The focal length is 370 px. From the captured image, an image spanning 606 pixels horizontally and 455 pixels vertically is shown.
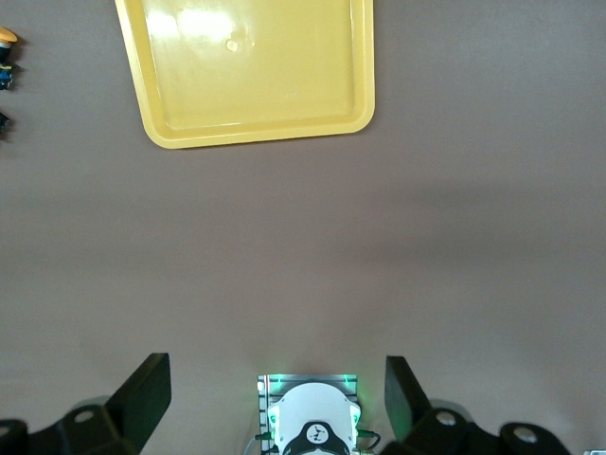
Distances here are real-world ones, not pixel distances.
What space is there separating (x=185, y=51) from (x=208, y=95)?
65 millimetres

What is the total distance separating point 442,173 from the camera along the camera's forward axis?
0.586 meters

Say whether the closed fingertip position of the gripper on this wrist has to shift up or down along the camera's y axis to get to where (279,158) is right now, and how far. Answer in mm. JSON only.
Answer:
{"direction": "up", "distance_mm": 169}

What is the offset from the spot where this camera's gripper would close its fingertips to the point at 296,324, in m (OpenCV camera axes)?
(-0.005, 0.118, 0.519)

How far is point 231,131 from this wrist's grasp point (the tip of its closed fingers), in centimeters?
44.1

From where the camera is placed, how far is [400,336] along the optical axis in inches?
27.39

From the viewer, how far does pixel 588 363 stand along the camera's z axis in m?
0.727

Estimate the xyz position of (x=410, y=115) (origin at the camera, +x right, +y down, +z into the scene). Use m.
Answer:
(0.159, -0.172, 0.554)

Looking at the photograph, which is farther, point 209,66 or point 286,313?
point 286,313

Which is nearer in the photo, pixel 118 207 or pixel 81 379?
pixel 118 207

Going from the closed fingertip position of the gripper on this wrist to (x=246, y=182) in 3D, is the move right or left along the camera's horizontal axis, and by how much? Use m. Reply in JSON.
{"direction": "left", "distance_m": 0.083}

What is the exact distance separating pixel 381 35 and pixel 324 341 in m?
0.526

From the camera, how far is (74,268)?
0.636m

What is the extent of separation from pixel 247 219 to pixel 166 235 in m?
0.142

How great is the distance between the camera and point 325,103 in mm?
546

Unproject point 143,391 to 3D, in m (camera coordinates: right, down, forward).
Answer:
(-0.056, 0.056, 0.125)

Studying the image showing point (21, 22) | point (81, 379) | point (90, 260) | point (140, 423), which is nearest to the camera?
point (140, 423)

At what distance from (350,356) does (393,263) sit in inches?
8.36

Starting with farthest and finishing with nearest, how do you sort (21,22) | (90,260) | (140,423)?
(90,260) → (21,22) → (140,423)

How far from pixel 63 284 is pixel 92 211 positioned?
15.7 centimetres

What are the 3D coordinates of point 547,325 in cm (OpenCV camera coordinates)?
(46.3, 18.4, 69.3)

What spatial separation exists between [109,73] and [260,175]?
262 mm

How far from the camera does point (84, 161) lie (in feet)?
1.876

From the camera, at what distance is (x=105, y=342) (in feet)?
2.271

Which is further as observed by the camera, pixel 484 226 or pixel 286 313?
pixel 286 313

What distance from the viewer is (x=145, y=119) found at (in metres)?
0.523

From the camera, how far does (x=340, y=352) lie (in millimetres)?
707
